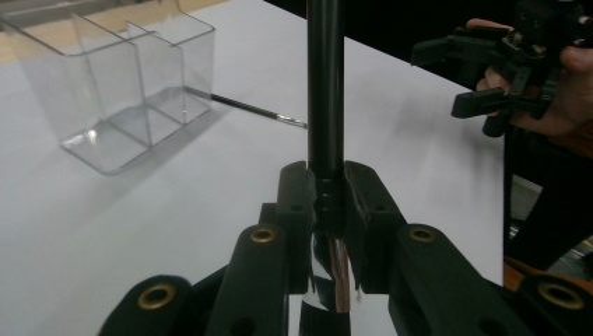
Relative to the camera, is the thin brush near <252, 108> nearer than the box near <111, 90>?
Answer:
nope
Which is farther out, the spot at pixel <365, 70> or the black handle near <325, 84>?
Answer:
the spot at pixel <365, 70>
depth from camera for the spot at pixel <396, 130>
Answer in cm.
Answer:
37.2 centimetres
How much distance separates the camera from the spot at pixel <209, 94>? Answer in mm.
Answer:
300 millimetres
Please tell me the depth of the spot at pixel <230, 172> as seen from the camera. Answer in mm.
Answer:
265 millimetres
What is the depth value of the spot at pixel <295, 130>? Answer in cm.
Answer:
32.6 centimetres
